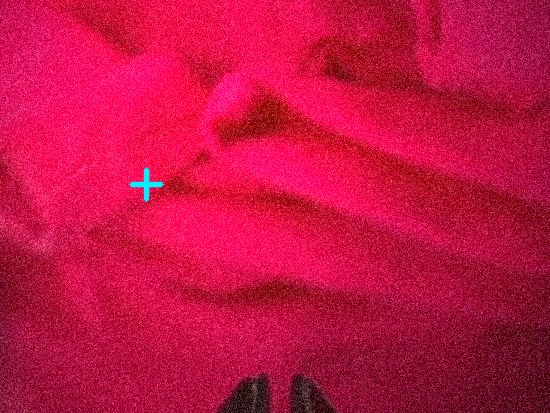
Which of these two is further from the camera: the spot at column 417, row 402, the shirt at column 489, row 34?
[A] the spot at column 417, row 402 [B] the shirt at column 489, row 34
A

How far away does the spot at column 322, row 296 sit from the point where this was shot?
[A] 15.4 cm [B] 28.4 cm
A

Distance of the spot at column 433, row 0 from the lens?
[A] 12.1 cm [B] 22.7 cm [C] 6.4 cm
A

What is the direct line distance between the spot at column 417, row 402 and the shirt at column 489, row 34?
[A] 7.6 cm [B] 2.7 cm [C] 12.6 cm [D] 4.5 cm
A

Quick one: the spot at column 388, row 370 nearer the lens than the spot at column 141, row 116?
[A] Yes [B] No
B

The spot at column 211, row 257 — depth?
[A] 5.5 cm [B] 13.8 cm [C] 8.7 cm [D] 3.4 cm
B

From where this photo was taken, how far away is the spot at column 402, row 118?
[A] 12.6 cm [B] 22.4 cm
A

